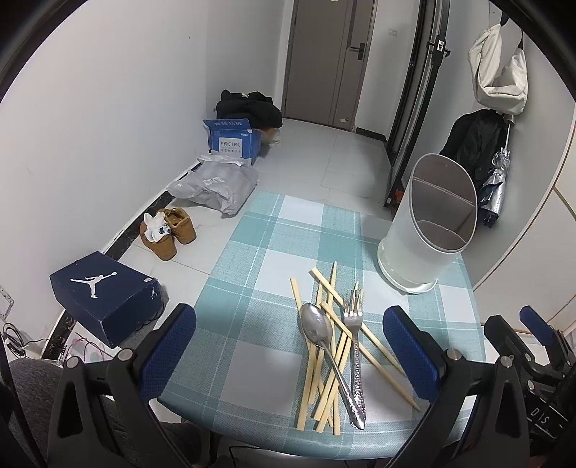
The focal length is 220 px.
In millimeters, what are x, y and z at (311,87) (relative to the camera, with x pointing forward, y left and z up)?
(1991, -262, 1749)

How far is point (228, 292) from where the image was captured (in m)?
0.27

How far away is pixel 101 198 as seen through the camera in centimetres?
60.5

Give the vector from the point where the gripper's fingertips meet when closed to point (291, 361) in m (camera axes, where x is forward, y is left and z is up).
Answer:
(0.089, -0.005, -0.091)

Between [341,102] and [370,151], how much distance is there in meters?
0.73

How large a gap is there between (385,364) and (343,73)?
2555 mm

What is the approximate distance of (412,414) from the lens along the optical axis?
17.1 cm

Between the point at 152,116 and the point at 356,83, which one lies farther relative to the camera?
the point at 356,83

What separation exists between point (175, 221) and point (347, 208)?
855 mm

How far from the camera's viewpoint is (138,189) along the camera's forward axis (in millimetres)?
793

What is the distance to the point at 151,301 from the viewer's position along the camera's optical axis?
0.56 metres

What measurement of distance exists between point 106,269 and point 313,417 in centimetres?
73.3

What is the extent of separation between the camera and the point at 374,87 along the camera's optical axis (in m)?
1.78

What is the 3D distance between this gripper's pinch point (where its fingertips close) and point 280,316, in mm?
135

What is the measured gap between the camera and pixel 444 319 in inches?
10.24

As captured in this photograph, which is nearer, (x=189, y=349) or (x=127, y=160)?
(x=189, y=349)

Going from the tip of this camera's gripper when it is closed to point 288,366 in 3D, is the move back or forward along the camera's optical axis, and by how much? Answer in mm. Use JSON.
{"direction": "forward", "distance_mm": 85}

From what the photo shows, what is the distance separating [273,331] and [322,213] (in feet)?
0.76

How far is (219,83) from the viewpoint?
1.07 metres

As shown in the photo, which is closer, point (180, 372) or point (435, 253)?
point (180, 372)

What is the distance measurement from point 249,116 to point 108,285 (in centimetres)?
107.2

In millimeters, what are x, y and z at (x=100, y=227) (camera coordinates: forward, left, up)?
(632, 726, 72)

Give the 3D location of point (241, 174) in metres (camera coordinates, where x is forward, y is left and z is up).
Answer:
(1.034, 0.227, 0.349)

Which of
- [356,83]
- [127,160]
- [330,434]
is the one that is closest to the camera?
[330,434]

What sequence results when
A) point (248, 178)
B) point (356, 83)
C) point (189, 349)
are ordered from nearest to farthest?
point (189, 349) → point (248, 178) → point (356, 83)

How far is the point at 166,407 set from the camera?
0.16 meters

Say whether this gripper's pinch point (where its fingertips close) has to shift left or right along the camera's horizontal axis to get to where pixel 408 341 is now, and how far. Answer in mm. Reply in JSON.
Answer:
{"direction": "right", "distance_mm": 50}
